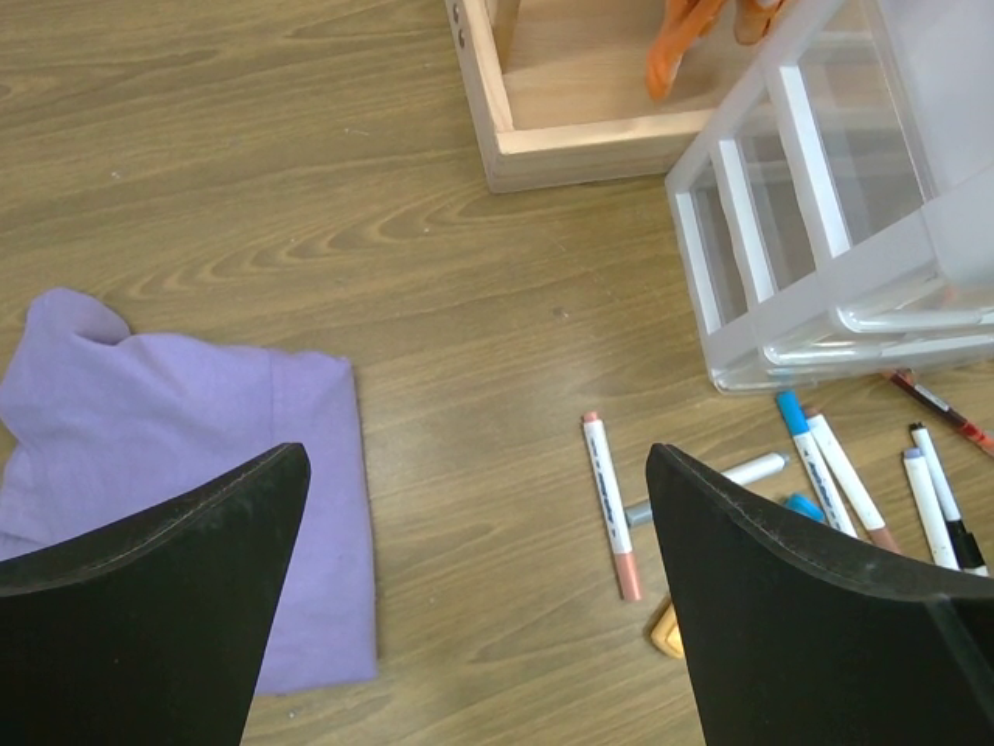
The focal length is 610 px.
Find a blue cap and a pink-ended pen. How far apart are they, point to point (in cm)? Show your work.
Blue cap: pixel (788, 403), depth ≈ 42.7 cm
Pink-ended pen: pixel (595, 435), depth ≈ 40.0 cm
Gap across the image ≈ 14.2 cm
Depth gap = 42.7 - 40.0 = 2.7 cm
Total distance = √(gap across the image² + depth gap²) = √(14.2² + 2.7²) = 14.5 cm
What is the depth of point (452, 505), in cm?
38.7
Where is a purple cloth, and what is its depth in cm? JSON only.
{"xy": [121, 418], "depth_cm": 33.6}
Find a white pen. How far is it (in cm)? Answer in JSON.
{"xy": [920, 481], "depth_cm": 42.6}
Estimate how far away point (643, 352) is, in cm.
42.7
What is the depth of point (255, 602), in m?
0.12
